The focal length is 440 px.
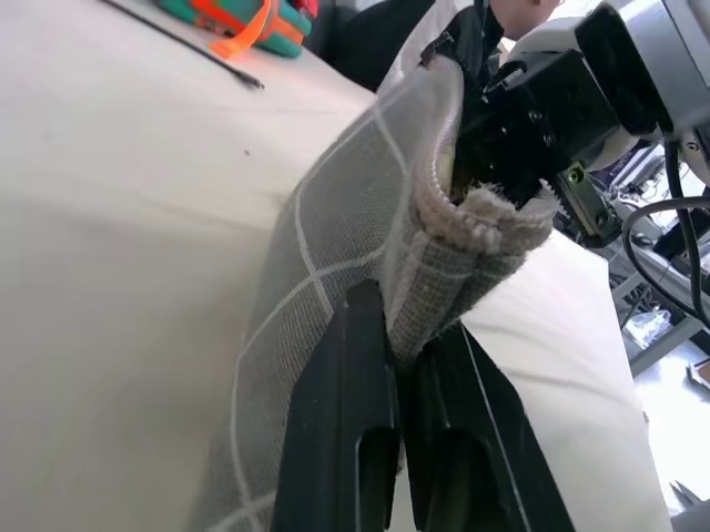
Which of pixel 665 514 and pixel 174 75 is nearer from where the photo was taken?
pixel 665 514

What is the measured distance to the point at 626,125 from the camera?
0.558ft

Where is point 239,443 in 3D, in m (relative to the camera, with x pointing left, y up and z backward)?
(0.028, -0.043, -0.107)

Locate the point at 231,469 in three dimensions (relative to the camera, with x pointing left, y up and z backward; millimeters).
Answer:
(29, -48, -104)

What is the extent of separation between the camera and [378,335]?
0.068 meters

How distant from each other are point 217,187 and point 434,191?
0.664ft

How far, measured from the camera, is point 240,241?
0.214 meters

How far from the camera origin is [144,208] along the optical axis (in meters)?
0.196

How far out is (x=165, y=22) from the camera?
1.350 feet

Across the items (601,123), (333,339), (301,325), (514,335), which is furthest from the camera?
(514,335)

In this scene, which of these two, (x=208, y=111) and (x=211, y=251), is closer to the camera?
(x=211, y=251)

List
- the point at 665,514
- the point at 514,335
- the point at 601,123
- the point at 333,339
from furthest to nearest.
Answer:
the point at 514,335 → the point at 665,514 → the point at 601,123 → the point at 333,339

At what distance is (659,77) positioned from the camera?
151 mm

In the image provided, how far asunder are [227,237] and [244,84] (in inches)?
9.53

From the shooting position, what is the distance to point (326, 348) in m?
0.067

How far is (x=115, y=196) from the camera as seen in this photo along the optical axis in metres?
0.192

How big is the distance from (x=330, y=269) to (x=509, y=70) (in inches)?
5.22

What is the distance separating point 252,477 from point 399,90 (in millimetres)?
110

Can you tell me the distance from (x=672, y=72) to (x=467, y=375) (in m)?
0.151

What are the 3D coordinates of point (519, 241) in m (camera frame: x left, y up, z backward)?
(-0.023, 0.004, -0.060)

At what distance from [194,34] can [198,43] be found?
0.025 metres

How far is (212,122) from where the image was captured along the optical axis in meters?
0.298

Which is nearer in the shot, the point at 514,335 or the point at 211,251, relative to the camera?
the point at 211,251
